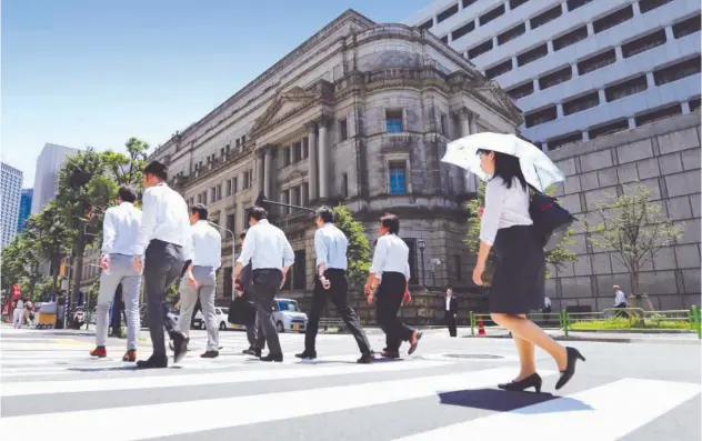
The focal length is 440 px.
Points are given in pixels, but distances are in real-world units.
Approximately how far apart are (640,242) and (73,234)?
94.2ft

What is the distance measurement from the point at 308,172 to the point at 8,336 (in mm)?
23330

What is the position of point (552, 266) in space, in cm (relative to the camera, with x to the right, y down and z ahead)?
(1287, 291, 2797)

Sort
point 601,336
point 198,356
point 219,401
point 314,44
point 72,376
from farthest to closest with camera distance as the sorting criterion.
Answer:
point 314,44 > point 601,336 > point 198,356 > point 72,376 > point 219,401

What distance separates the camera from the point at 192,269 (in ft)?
19.2

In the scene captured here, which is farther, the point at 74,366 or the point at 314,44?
the point at 314,44

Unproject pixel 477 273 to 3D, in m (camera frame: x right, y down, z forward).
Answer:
(0.92, 0.39, 3.21)

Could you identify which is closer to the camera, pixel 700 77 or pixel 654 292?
pixel 654 292

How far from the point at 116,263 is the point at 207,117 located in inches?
1994

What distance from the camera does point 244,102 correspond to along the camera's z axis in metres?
45.8

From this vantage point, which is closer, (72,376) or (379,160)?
(72,376)

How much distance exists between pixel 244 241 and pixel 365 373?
2.72 m

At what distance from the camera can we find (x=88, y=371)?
3750 mm

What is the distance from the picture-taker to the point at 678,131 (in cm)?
2352

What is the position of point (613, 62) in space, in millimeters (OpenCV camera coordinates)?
(26559, -15947, 44281)

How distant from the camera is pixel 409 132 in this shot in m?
29.5

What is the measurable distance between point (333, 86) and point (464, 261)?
615 inches

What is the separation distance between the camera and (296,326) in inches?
889

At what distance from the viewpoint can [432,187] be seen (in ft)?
94.7

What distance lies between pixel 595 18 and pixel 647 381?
2098 inches

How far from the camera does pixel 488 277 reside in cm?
2398

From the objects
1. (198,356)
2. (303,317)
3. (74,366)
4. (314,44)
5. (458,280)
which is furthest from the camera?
(314,44)

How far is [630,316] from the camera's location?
13922mm
